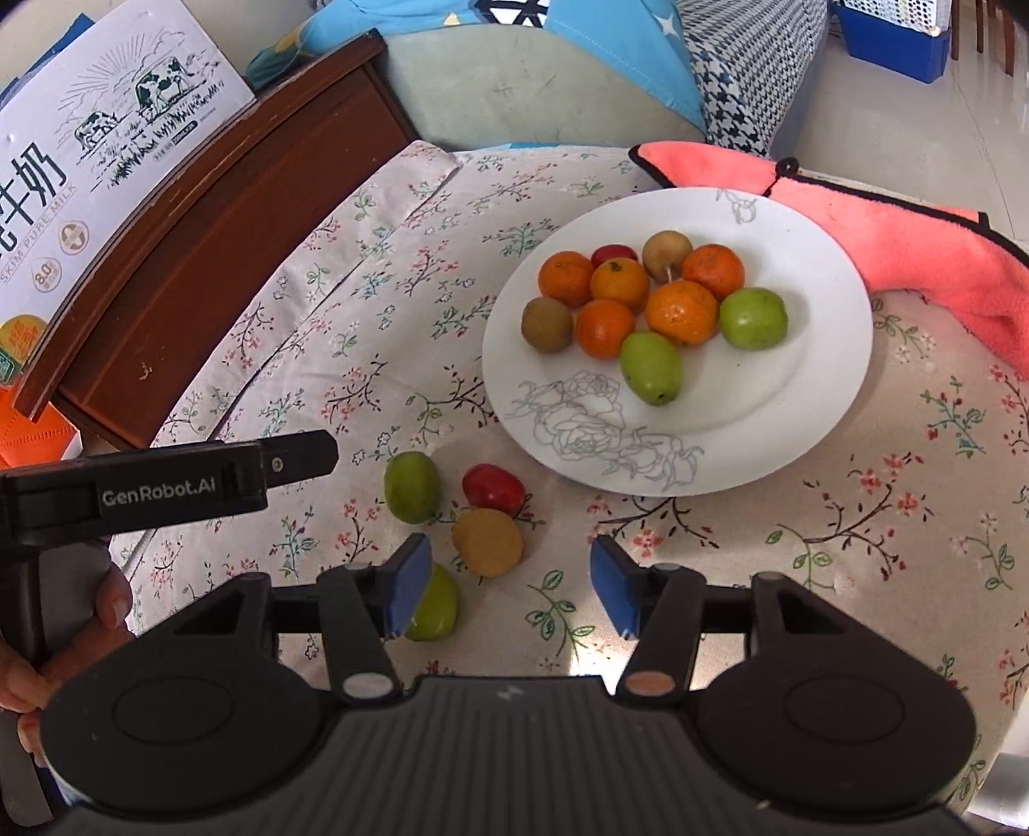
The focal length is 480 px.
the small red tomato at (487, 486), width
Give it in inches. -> A gripper closing on the small red tomato at (487, 486) needs an opening of about 0.7in.
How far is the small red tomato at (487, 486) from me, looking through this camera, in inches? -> The depth of the small red tomato at (487, 486) is 8.2in.
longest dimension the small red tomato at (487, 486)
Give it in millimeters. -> From one end to the other, the small red tomato at (487, 486) is roughly 29mm.
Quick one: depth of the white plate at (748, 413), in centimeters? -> The estimated depth of the white plate at (748, 413) from the camera is 18.5cm.
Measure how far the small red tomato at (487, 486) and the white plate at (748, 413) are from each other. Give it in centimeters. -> A string stretched from the small red tomato at (487, 486) to the white plate at (748, 413) would measure 11.7cm.
